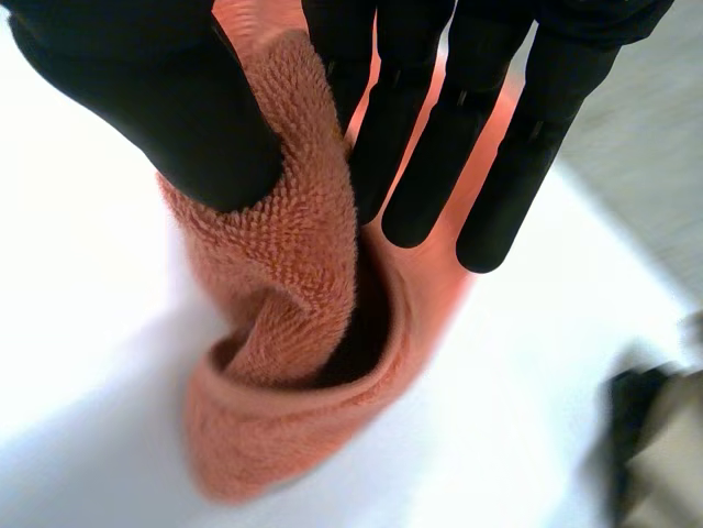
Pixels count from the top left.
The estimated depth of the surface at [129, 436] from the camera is 0.158 metres.
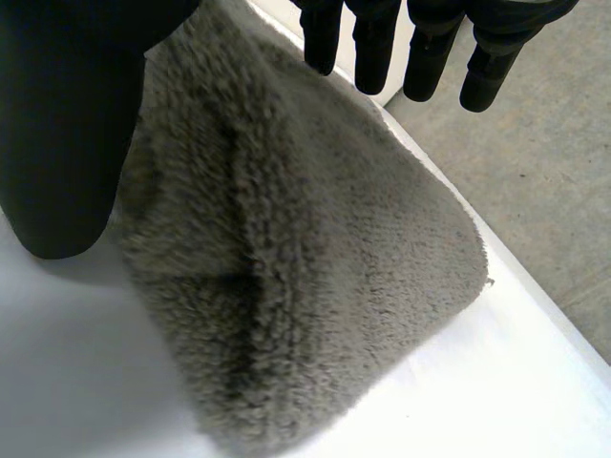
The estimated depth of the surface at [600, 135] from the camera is 0.595 metres.
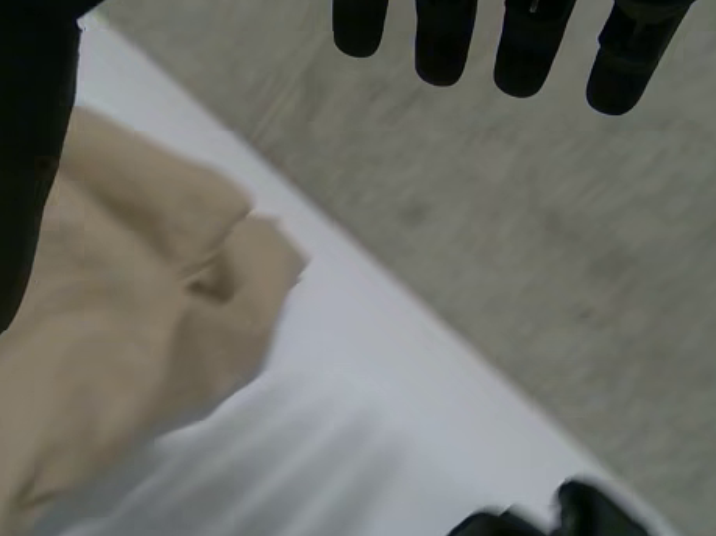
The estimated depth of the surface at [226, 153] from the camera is 0.675 metres.
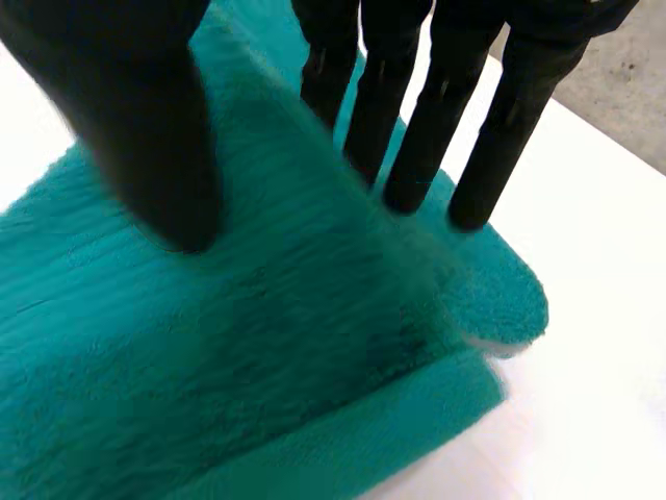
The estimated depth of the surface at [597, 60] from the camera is 0.530 metres.
